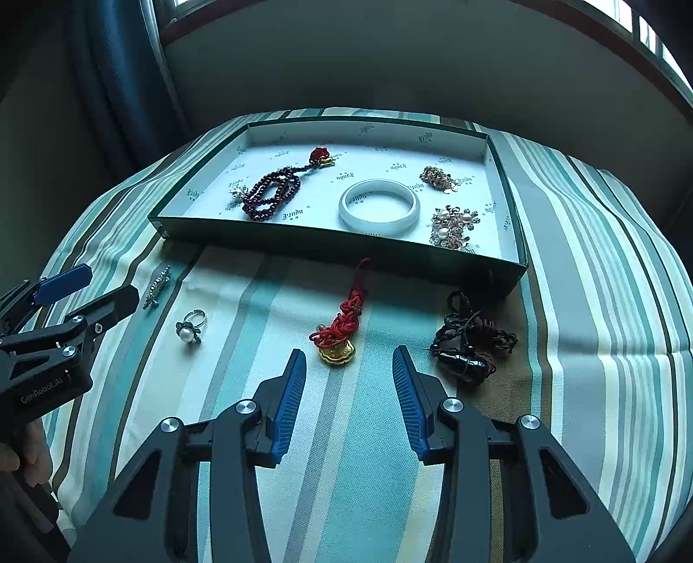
Question: Give an estimate of the distance between pixel [289, 233] and pixel [289, 104]. (in mm) Roughly is fine.
Answer: 711 millimeters

Question: From the camera, how far is pixel [348, 404] (mm)? Roughly is fine.
Answer: 137 millimeters

Question: For my depth test, please say which of pixel [289, 233] and pixel [378, 184] is the farther object.
Answer: Pixel [378, 184]

Question: Please tell me the depth of pixel [288, 489] as seen from the camera. (in mm) Roughly is fine.
Answer: 111 millimeters

Question: Let me know the depth of pixel [289, 104]. (in mm) Roughly is fine.
Answer: 637 millimeters

Question: How far off is pixel [495, 377] from whoever took this picture (mm)? Roughly is fine.
Answer: 136 millimeters

Question: Tell me the distance from the viewpoint to pixel [367, 80]. (in mm) Roughly is fine.
Answer: 540 millimeters

Question: What's the as-the-crow-flies distance from pixel [288, 489] to pixel [378, 184] (mm)? Roughly is fine.
Answer: 245 millimeters

